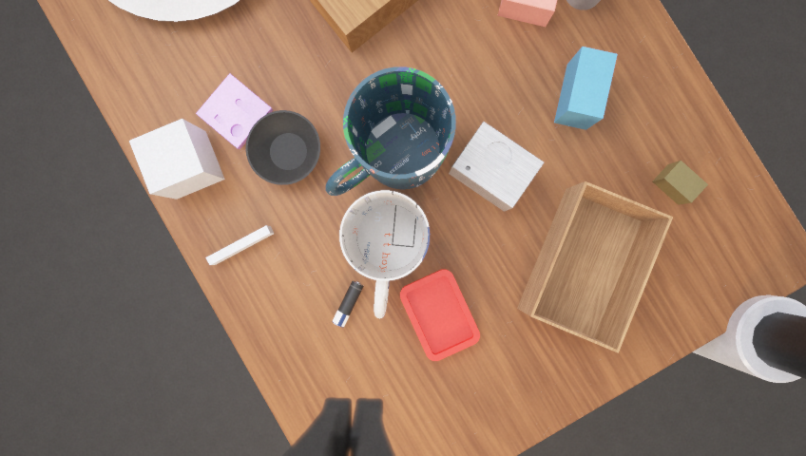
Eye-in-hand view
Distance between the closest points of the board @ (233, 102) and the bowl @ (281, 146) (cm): 1.4
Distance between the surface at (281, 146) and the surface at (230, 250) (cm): 12.7
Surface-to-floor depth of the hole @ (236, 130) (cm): 0.5
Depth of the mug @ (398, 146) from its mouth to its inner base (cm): 12.4
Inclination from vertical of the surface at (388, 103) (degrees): 3
